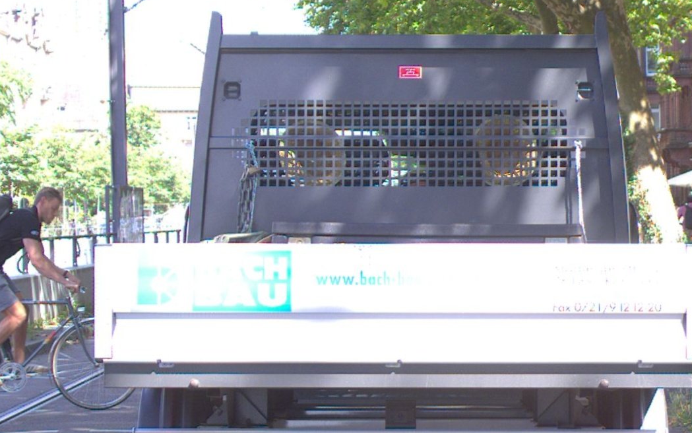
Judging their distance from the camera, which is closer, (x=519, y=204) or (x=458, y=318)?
(x=458, y=318)

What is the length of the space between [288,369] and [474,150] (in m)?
2.63

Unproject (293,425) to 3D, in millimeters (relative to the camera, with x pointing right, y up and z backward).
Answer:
(-211, -844, -9193)

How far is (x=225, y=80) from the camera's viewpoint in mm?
10157

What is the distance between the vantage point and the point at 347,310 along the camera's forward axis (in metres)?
7.71

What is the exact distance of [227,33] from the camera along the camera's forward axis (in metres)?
10.0

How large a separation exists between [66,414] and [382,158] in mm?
7530

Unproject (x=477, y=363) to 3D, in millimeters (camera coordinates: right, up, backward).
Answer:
(447, -494, -7647)

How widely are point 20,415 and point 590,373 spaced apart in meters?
10.3

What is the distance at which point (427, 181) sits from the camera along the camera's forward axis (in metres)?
10.1

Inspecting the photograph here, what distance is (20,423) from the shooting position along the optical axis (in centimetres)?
1677

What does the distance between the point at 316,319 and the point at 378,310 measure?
0.71 feet

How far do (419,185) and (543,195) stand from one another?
1.81 feet

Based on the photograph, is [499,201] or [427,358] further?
[499,201]

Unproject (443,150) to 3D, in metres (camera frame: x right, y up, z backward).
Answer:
(0.43, 0.29, -10.00)

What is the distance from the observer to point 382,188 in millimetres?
10085

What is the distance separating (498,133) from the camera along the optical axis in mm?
10125

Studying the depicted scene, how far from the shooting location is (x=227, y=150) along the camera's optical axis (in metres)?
10.1

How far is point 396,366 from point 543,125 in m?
2.66

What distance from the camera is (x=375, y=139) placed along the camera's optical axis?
10.0 metres

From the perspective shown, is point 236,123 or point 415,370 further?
point 236,123
